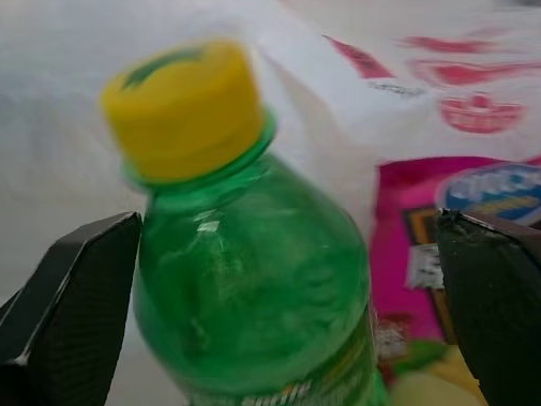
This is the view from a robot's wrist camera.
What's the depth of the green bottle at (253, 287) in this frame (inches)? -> Depth: 3.6 inches.
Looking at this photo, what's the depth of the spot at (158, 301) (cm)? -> It's 9.6 centimetres away.
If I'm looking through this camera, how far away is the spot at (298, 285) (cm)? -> 9.4 centimetres or so.
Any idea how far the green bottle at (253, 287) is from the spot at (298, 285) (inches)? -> Around 0.4 inches, point to point.
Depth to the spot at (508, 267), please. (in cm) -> Somewhere near 7.4 centimetres.
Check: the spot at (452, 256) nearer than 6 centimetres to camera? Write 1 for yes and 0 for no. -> 0
